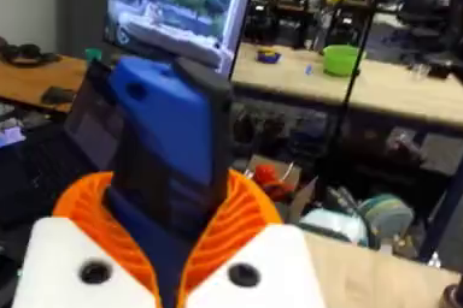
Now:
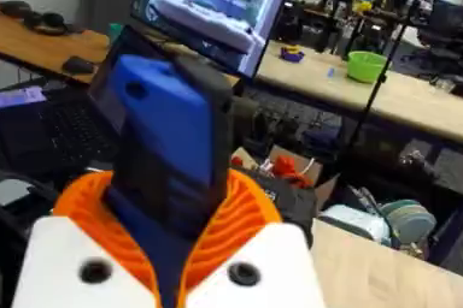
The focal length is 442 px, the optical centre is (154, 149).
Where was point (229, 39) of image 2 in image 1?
[199, 54]
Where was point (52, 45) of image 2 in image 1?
[30, 76]
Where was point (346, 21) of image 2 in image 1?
[322, 11]
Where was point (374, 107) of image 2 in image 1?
[352, 101]
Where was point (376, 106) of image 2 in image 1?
[355, 99]
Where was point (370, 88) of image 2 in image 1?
[346, 83]
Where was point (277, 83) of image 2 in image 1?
[257, 87]
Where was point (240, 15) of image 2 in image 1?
[207, 31]
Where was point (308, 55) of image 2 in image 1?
[284, 55]
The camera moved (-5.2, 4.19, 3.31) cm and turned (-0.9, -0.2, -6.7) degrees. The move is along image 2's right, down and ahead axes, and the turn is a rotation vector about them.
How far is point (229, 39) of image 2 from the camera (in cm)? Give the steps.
Match in image 1: (199, 54)
Lens distortion: small
With the camera's turn undone = (199, 54) rotated by (0.9, 0.2, 6.7) degrees = (212, 53)
Disparity in x = 212 - 229 = -17 px
Pixels from centre = 212 - 154 = 58 px
Depth = (focal length * move right - pixels from centre * move ahead) / disparity = (442 * (-5.2) - 58 * 3.31) / (-17) = (-2298.4 - 191.98) / (-17) = -2490.38 / (-17) = 146.5 cm
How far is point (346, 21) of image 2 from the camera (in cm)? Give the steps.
Match in image 1: (322, 11)
Lens distortion: small
With the camera's turn undone = (322, 11) rotated by (0.9, 0.2, 6.7) degrees = (340, 24)
Disparity in x = 340 - 346 = -6 px, too small to triangulate
Estimated depth ~ 477.9 cm
